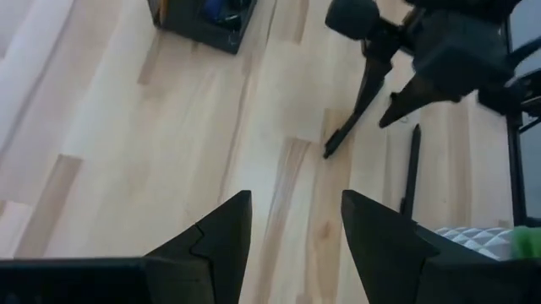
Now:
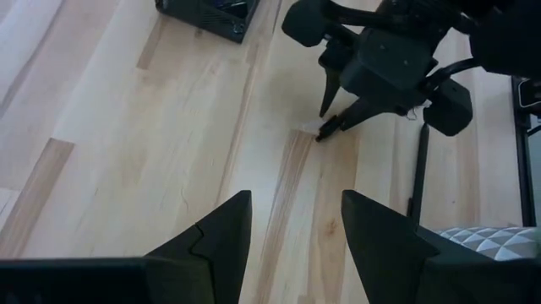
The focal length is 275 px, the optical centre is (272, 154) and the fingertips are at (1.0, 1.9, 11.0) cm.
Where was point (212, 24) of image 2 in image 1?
[207, 37]
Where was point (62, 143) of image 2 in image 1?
[70, 158]
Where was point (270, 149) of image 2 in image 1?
[267, 156]
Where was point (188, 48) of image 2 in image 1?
[185, 62]
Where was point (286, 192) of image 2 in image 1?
[283, 198]
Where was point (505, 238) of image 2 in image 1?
[486, 239]
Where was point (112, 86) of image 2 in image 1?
[115, 102]
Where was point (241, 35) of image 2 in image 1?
[236, 46]
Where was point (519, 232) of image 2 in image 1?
[499, 233]
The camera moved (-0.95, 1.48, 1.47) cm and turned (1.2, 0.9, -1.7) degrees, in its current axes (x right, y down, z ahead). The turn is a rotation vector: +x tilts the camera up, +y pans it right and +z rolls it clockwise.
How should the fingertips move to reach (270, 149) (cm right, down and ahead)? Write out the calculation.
In image 1: (267, 156)
Lens distortion: small
Corrected for the turn = (267, 156) rotated by (-1.2, -0.9, 1.7) degrees = (263, 162)
Shift in y = 162 - 149 = 13 px
Pixels from centre = 162 - 154 = 8 px
Depth = (focal length * move down - pixels from centre * move ahead) / shift = (275 * 1.48 - 8 * 1.47) / 13 = (407 - 11.76) / 13 = 395.24 / 13 = 30.4 cm
Right of the camera = (x - centre x) * depth / focal length = (270 - 272) * 30.4 / 275 = -0.2 cm
Down from the camera = (y - centre y) * depth / focal length = (149 - 154) * 30.4 / 275 = -0.6 cm
Offset = (right, down, depth) - fingertips = (-0.2, -0.6, 30.4) - (1.0, 1.9, 11.0) = (-1.2, -2.5, 19.4) cm
If I closed now, would that point be between the fingertips? no
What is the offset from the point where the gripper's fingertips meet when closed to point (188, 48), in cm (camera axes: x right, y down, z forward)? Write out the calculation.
In image 1: (185, 62)
Lens distortion: small
Corrected for the turn = (185, 62) rotated by (-1.2, -0.9, 1.7) degrees = (184, 65)
Shift in y = 65 - 48 = 17 px
Pixels from centre = 65 - 154 = -89 px
Depth = (focal length * move down - pixels from centre * move ahead) / shift = (275 * 1.48 - (-89) * 1.47) / 17 = (407 - (-130.83)) / 17 = 537.83 / 17 = 31.6 cm
Right of the camera = (x - centre x) * depth / focal length = (188 - 272) * 31.6 / 275 = -9.7 cm
Down from the camera = (y - centre y) * depth / focal length = (48 - 154) * 31.6 / 275 = -12.2 cm
Offset = (right, down, depth) - fingertips = (-9.7, -12.2, 31.6) - (1.0, 1.9, 11.0) = (-10.7, -14.1, 20.6) cm
If I closed now, would that point be between the fingertips? no
